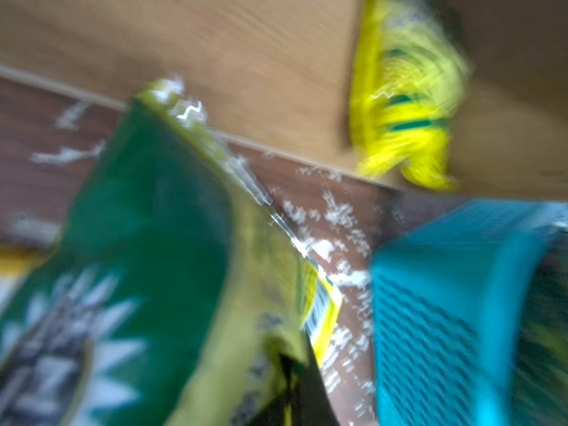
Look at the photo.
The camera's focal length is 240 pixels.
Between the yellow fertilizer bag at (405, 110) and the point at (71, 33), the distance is 16.1 cm.
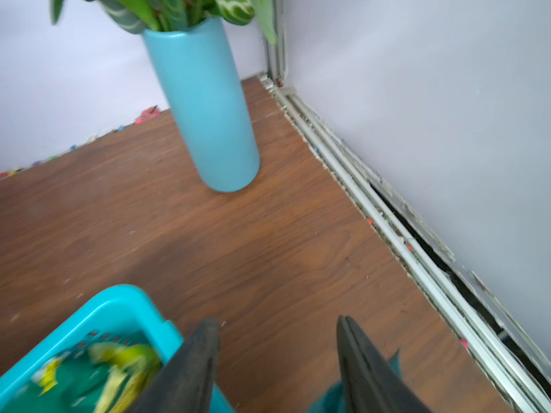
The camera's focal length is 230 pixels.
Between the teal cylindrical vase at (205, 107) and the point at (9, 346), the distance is 35.9 cm.
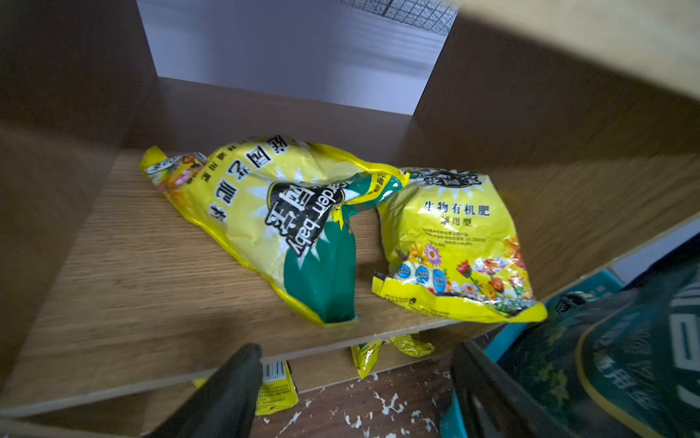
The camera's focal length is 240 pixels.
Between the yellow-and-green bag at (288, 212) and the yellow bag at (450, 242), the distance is 10.0 cm.
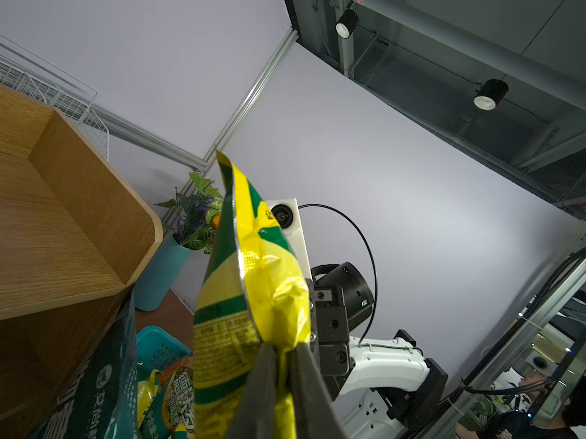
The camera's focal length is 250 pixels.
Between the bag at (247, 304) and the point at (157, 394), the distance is 50.9 cm.
